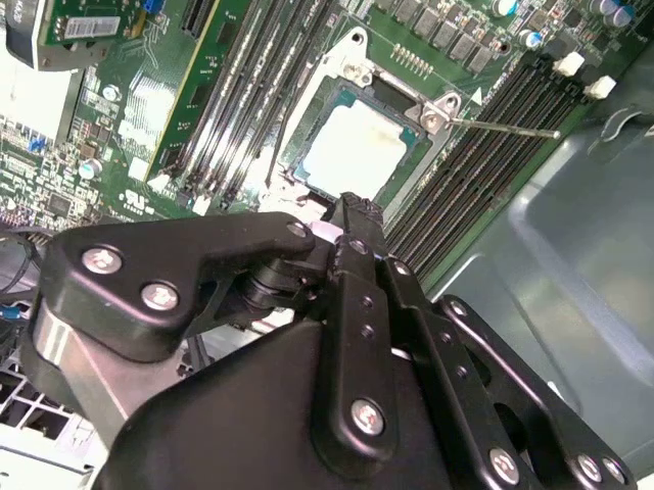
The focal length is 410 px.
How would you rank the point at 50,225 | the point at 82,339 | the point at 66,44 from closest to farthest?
1. the point at 82,339
2. the point at 66,44
3. the point at 50,225

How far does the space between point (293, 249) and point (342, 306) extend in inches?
1.04

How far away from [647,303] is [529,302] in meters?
0.049

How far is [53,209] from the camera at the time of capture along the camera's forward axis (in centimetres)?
23.4

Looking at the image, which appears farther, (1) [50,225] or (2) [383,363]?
(1) [50,225]

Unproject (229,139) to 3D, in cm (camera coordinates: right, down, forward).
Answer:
(-4.9, -5.4, 21.0)

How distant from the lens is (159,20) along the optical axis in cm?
18.5

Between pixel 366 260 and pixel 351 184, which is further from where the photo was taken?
pixel 351 184

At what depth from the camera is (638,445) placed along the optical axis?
0.399ft

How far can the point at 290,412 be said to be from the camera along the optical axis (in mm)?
65

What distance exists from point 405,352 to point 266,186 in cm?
15.0

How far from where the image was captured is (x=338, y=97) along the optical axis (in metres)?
0.195

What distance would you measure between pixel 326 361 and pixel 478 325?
0.201 ft

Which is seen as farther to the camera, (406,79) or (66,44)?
(406,79)

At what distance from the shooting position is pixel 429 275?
0.825 feet

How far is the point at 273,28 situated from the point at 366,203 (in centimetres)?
9.5

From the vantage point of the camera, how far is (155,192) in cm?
22.9

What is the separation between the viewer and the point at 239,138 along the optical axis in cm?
20.9

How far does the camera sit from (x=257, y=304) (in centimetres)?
10.7

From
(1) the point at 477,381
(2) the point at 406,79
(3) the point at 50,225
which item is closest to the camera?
(1) the point at 477,381

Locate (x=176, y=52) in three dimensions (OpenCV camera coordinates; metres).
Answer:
(-0.071, -0.091, 0.192)

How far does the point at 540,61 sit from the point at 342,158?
9.9 cm

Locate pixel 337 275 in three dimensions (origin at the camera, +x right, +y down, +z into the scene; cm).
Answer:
(0.3, 0.8, 10.2)
